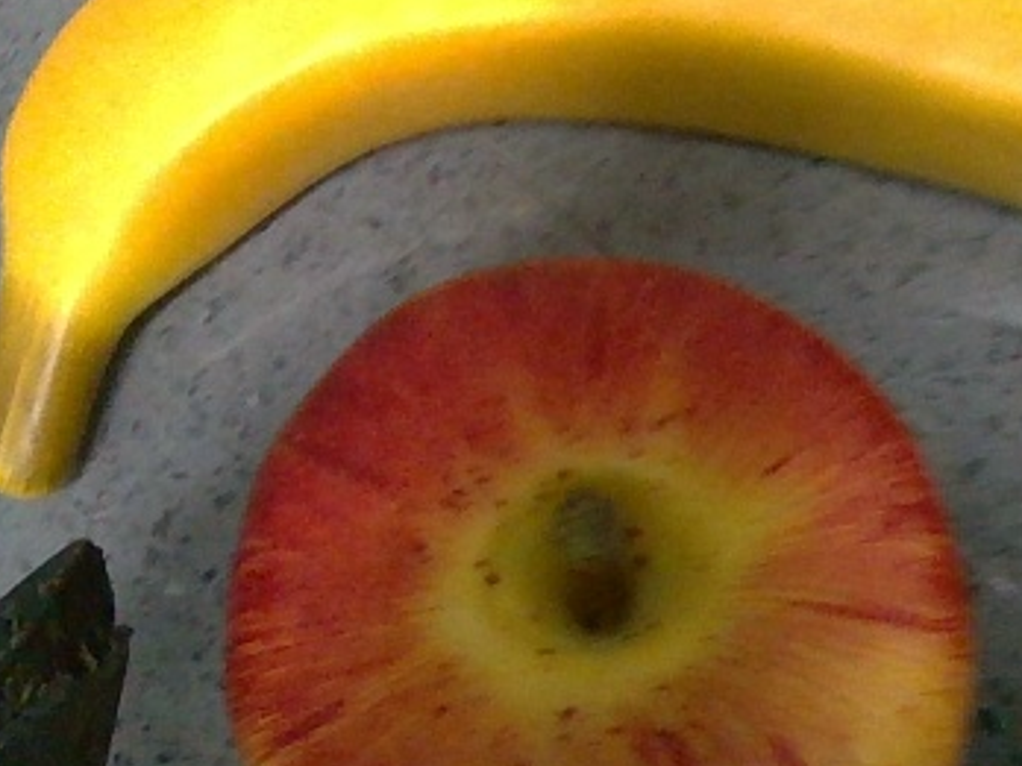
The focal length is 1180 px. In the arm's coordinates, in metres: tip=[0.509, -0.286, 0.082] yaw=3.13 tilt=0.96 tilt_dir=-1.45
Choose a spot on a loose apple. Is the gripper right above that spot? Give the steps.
Loose apple: pixel (597, 614)
Going straight down, the gripper lands at: (575, 554)
Error right in the image ~ 0.001 m
Error up in the image ~ -0.006 m
Image right, in the arm's axes = (cos(yaw), sin(yaw)) = (cos(3.13), sin(3.13)) = (-1.000, 0.012)
Image up, in the arm's axes = (-sin(yaw), cos(yaw)) = (-0.012, -1.000)
Move = error right * image right + error up * image up = 0.001 * (-1.000, 0.012) + (-0.006) * (-0.012, -1.000) = (-0.001, 0.006) m
Target = tip + move = (0.509, -0.286) + (-0.001, 0.006) = (0.508, -0.280) m
Length of the move = sqrt((-0.001)**2 + 0.006**2) = 0.006 m
Lined up (within 0.02 m)? 0.006 < 0.02, so yes
